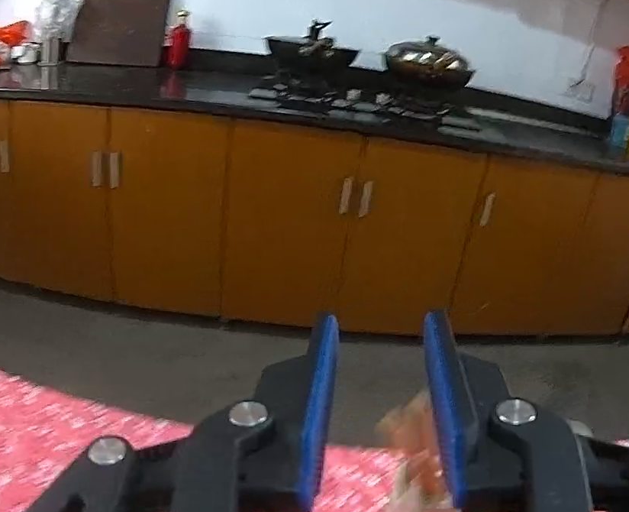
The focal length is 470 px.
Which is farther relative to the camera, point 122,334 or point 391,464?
point 122,334

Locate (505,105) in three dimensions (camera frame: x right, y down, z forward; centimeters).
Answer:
(77.8, -61.3, 174.0)

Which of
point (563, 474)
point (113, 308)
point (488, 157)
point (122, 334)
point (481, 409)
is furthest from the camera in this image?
point (113, 308)

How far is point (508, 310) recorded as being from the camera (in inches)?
61.00

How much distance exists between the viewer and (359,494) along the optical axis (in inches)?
14.99

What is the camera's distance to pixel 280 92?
1419 millimetres

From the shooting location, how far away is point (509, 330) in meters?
1.594

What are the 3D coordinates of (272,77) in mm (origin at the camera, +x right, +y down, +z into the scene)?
(-163, -637, 1608)

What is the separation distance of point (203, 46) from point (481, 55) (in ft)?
3.626

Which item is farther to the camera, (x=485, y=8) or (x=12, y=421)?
(x=485, y=8)

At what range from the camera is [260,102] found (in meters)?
1.286

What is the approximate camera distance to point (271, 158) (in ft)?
4.240

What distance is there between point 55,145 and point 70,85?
7.58 inches

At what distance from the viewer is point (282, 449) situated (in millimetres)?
77

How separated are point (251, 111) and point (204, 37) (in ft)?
2.154

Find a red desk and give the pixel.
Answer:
(2, 477)

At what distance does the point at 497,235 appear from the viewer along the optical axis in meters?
1.409

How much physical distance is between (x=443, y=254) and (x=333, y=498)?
115.6 centimetres
